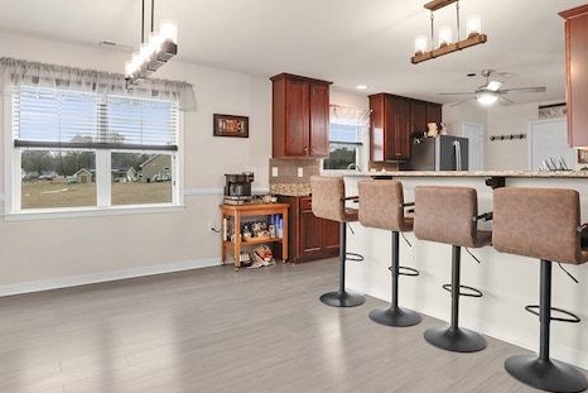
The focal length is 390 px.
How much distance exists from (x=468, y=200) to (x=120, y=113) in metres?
3.73

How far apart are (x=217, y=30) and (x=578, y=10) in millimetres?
2970

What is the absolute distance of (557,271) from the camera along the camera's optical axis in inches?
92.5

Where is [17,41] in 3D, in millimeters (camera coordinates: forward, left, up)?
(3788, 2600, 1468)

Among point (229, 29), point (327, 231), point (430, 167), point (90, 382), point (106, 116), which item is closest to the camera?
point (90, 382)

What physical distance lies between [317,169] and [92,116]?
115 inches

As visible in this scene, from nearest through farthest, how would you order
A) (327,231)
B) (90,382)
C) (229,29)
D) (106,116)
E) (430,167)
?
(90,382)
(229,29)
(106,116)
(327,231)
(430,167)

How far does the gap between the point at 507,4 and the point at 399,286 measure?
239 centimetres

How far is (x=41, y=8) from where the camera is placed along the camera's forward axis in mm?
3152

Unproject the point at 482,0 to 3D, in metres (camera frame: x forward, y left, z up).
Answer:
(2.80, -1.41, 1.46)

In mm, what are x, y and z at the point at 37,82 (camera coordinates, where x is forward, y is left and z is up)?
(3854, 2448, 1093)

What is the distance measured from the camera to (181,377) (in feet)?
7.46

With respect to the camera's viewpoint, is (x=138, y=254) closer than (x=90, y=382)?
No

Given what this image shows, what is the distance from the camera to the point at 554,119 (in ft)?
20.6

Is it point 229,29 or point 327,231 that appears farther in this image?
point 327,231

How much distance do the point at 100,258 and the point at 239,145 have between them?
203 centimetres

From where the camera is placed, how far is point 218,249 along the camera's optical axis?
4961mm

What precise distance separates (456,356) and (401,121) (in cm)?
465

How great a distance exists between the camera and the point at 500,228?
2094 mm

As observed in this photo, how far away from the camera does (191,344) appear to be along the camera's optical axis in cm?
269

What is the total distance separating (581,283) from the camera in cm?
224

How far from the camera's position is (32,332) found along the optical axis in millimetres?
2939

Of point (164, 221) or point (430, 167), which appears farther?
point (430, 167)
